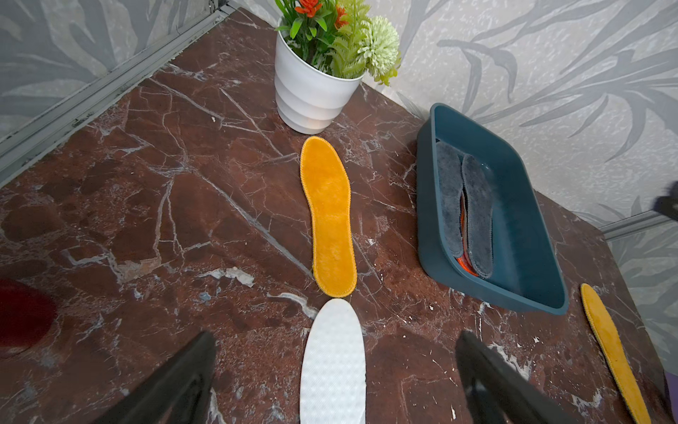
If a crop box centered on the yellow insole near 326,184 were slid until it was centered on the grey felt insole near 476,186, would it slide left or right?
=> right
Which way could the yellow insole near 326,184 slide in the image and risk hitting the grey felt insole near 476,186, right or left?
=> right
